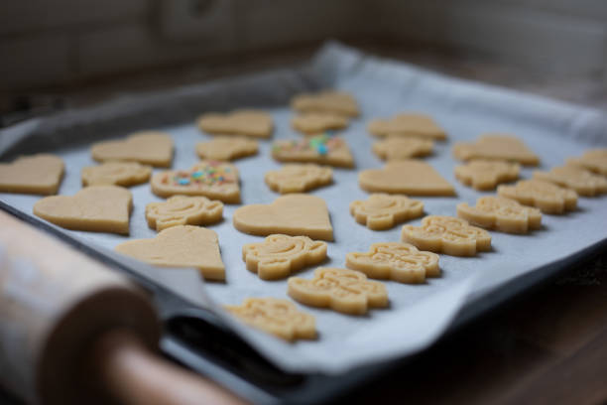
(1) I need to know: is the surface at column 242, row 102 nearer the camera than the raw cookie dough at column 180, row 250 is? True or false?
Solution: False
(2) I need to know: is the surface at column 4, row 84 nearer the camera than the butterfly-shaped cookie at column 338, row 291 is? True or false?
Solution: False
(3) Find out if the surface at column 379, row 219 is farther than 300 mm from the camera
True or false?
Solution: True
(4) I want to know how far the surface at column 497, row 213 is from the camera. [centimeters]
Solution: 65.7 cm
